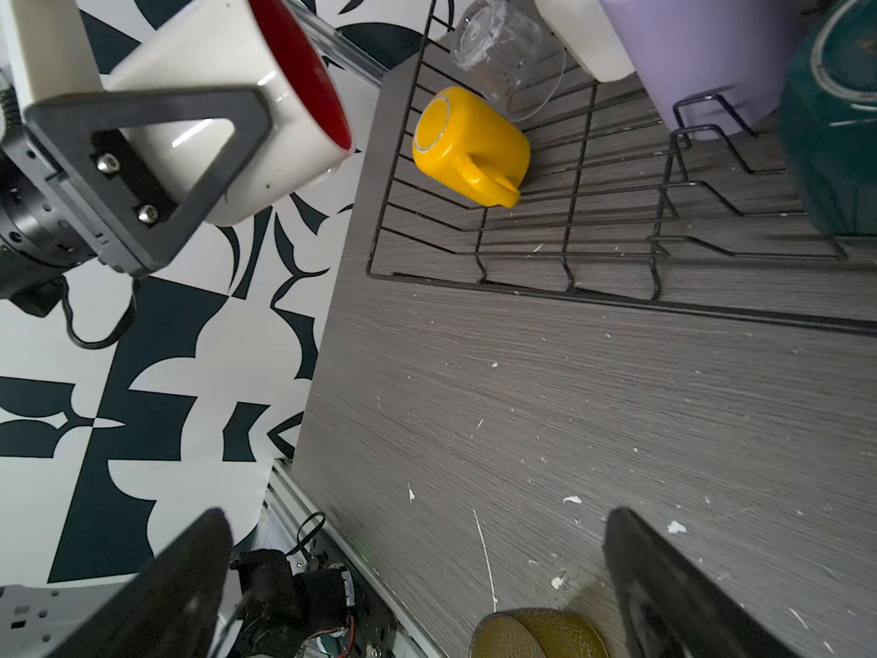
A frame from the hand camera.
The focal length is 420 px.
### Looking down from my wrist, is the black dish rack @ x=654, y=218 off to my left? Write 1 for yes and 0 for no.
0

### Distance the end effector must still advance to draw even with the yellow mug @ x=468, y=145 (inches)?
The remaining forward travel before the fingers are even with the yellow mug @ x=468, y=145 is 12.5 in.

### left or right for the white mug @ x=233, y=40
From the hand's current position, the white mug @ x=233, y=40 is to the left.

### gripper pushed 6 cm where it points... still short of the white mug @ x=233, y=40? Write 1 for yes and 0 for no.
1

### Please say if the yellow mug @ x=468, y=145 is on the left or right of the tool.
For alignment with the yellow mug @ x=468, y=145, the direction of travel is right.

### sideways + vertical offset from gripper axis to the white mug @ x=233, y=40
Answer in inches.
In the end effector's frame, pointing the fingers straight at the white mug @ x=233, y=40 calls for a shift of 3.0 in to the left and 3.8 in up.

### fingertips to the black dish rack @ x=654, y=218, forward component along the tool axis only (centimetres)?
The forward offset of the black dish rack @ x=654, y=218 from the gripper's fingertips along the gripper's pointing direction is 24.4 cm.

